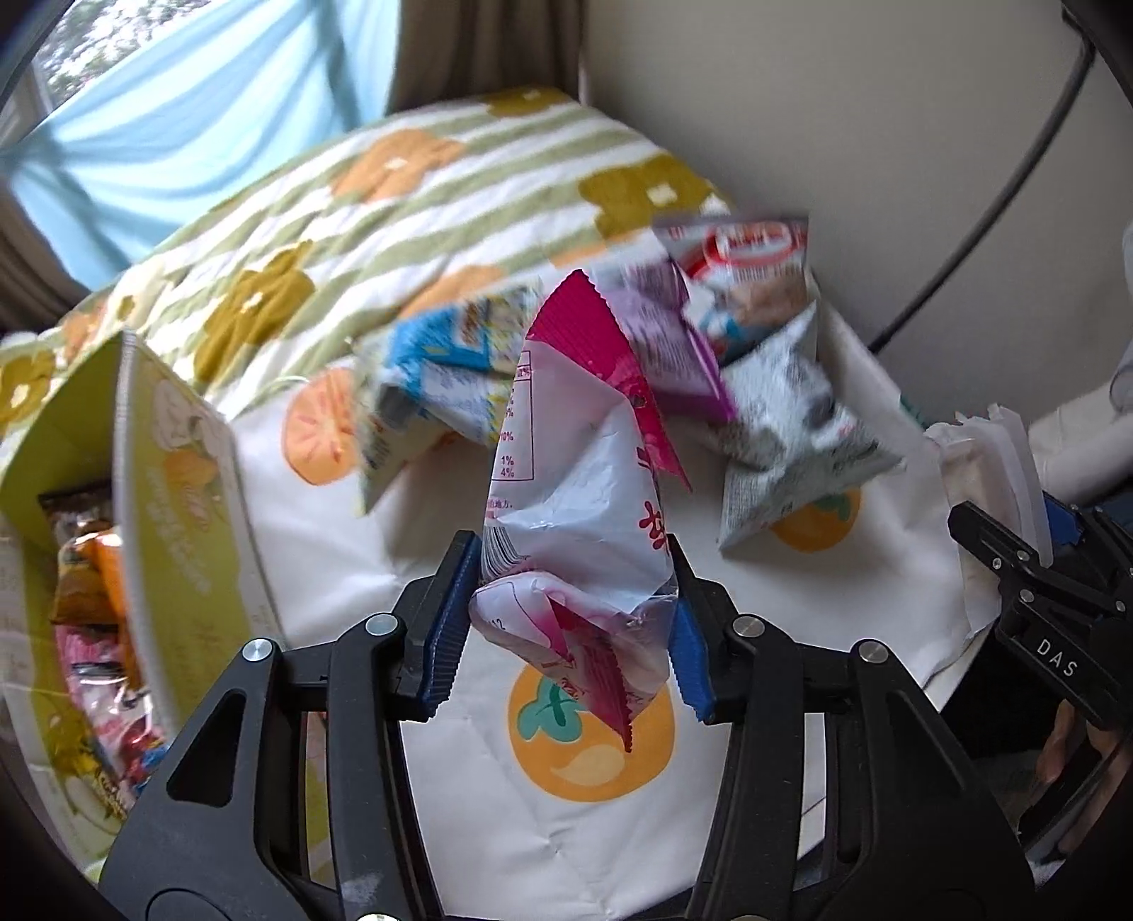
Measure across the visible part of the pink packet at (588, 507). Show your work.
Physical size ≈ 4.4 cm
Endpoints: (489, 491), (663, 520)
Apparent size = √((663 − 489)² + (520 − 491)²) = 176 px
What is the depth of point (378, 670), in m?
0.064
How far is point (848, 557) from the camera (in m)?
0.239
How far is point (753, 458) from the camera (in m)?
0.230
